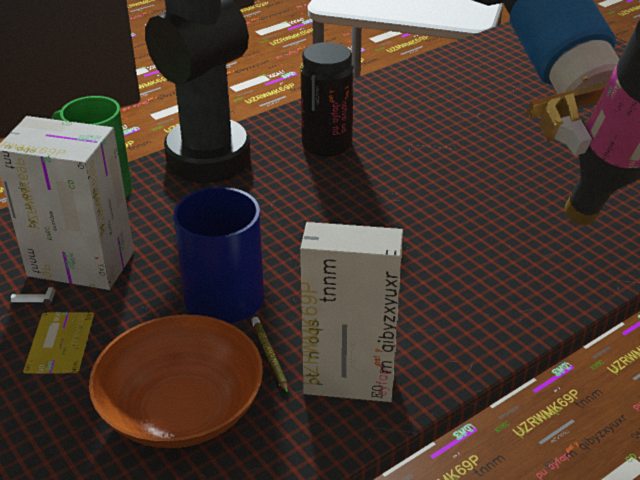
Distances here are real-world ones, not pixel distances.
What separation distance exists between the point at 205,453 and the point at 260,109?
77.53 inches

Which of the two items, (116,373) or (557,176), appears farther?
(557,176)

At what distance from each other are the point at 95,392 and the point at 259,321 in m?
0.191

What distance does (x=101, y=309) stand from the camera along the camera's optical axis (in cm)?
97.0

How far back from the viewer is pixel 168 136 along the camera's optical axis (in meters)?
1.172

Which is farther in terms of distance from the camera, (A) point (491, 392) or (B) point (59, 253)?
(B) point (59, 253)

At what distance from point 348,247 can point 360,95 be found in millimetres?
595

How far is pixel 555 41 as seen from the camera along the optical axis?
2.481ft

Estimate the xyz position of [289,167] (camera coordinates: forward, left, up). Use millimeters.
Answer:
(1178, 39, 92)

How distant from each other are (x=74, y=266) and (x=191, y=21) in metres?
0.302

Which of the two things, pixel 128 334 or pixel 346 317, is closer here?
pixel 346 317

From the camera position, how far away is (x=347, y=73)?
3.715ft

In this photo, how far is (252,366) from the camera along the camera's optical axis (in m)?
0.858

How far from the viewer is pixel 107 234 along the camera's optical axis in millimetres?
967

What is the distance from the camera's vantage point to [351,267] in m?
0.771

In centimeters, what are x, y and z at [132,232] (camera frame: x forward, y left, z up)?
(107.4, 21.8, 0.9)

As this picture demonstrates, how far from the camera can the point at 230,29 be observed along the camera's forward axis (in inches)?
41.98
